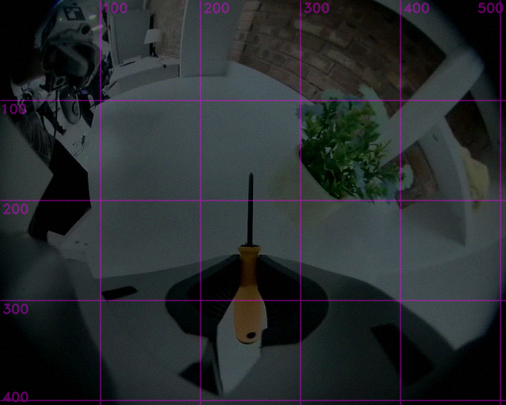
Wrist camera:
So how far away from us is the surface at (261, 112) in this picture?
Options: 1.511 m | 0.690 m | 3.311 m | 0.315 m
0.315 m
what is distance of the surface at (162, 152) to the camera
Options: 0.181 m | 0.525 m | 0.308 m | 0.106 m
0.181 m
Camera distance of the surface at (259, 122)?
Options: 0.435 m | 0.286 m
0.286 m
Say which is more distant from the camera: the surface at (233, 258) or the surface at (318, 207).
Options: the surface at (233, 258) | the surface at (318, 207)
the surface at (318, 207)
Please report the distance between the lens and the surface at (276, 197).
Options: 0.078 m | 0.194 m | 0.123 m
0.194 m
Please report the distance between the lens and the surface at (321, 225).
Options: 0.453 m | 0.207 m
0.207 m
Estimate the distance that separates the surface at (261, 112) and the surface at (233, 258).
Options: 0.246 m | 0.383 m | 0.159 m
0.383 m
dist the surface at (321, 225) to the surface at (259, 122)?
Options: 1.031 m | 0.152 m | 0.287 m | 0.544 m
0.287 m
